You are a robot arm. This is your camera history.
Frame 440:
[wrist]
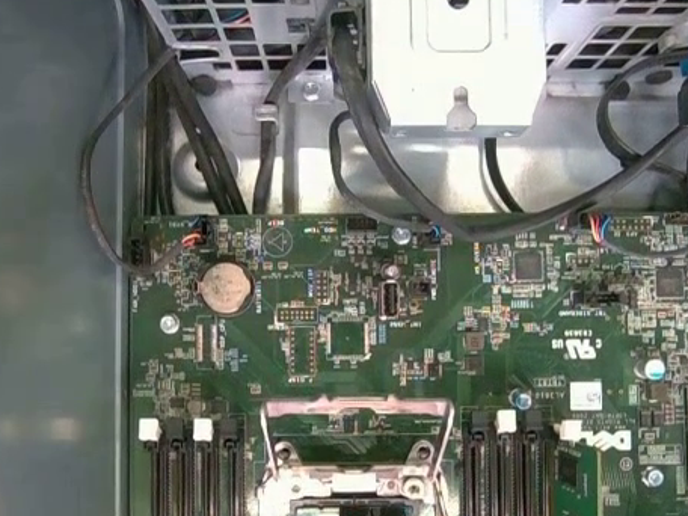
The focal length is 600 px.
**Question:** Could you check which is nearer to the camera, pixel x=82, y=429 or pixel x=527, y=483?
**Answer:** pixel x=82, y=429

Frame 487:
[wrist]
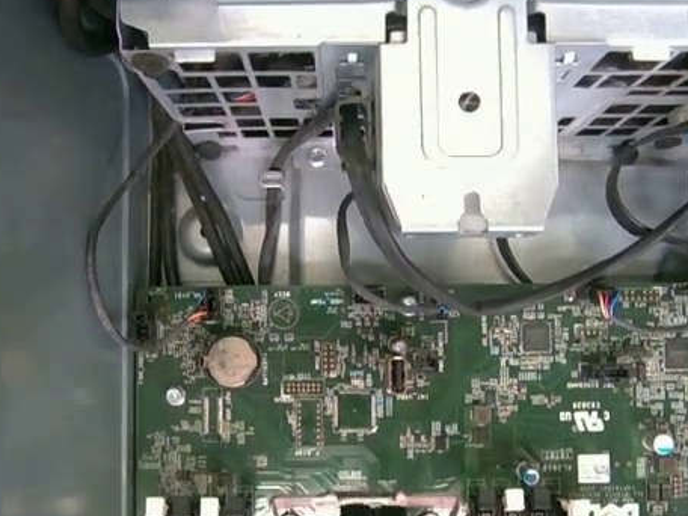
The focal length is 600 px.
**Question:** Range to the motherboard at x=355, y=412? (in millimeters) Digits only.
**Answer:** 238

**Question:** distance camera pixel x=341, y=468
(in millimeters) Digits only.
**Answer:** 235

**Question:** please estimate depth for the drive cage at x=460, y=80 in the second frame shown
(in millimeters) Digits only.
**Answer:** 167

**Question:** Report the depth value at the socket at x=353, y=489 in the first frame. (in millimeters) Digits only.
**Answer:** 224

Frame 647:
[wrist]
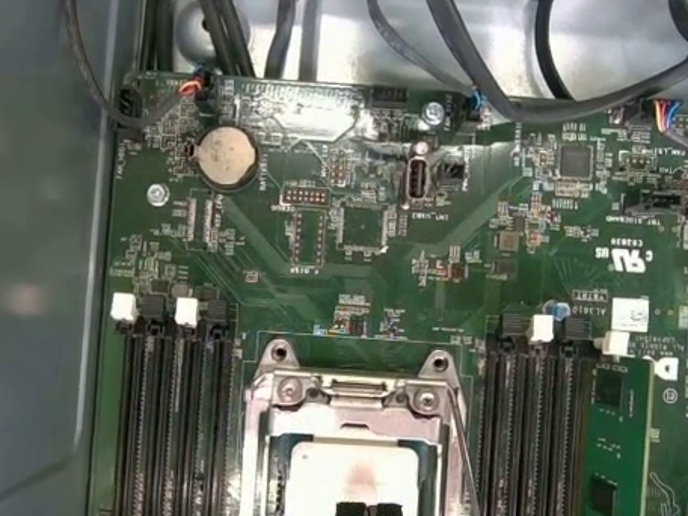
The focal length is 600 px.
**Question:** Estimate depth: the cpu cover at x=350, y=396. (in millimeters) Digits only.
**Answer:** 199

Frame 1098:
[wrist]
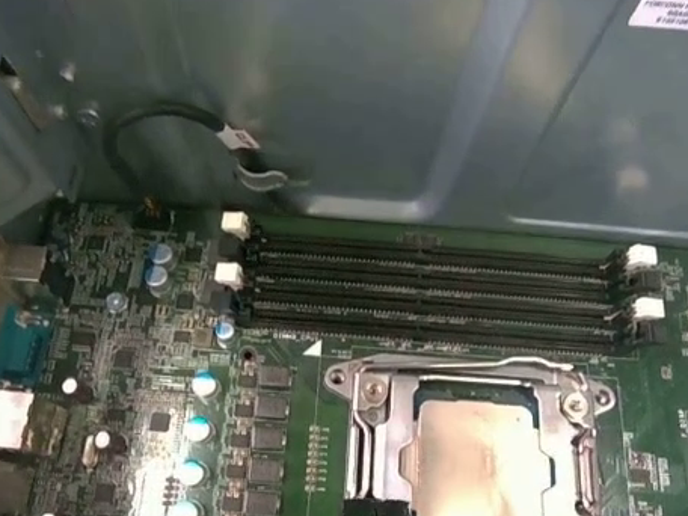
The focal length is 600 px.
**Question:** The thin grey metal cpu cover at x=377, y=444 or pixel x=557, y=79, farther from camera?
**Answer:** thin grey metal cpu cover at x=377, y=444

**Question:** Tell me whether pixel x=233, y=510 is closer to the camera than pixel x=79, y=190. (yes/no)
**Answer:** Yes

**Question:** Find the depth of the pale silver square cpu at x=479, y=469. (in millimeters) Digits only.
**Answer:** 189

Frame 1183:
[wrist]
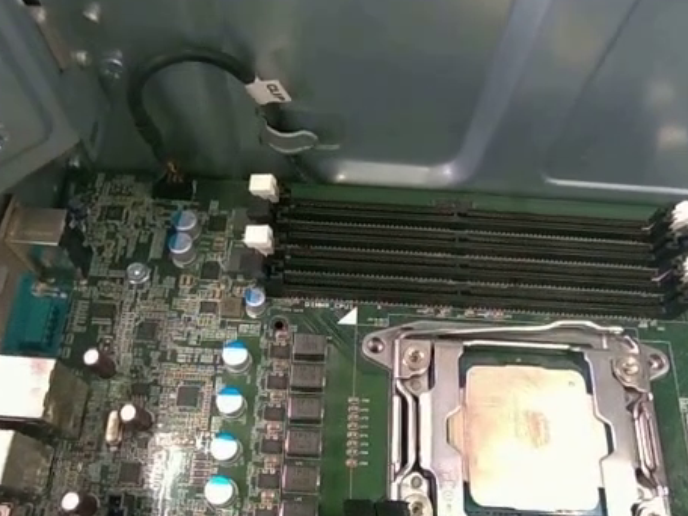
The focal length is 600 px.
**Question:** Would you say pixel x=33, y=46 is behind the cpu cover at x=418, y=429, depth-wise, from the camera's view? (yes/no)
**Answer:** No

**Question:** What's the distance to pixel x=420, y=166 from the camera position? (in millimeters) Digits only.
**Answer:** 222

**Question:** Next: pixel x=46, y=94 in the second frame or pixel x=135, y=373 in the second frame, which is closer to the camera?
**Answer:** pixel x=46, y=94 in the second frame

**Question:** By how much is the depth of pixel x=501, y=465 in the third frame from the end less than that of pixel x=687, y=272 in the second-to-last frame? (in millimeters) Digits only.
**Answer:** 31

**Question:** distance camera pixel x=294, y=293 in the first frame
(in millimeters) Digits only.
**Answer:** 243

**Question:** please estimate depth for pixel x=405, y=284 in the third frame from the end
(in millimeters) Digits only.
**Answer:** 209

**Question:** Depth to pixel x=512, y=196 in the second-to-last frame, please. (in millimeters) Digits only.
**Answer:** 217

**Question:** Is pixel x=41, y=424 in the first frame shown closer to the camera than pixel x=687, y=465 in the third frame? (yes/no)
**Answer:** Yes

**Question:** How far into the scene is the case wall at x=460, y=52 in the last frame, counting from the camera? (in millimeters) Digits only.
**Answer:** 173

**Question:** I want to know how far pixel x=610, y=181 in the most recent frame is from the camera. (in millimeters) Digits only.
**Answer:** 221

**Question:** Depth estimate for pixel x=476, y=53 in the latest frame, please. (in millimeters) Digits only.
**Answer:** 174

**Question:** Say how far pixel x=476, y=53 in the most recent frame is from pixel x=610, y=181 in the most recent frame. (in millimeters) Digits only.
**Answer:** 82

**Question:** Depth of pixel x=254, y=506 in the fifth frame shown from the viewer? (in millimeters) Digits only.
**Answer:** 171

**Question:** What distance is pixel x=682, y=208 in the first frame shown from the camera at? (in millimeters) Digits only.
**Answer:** 262

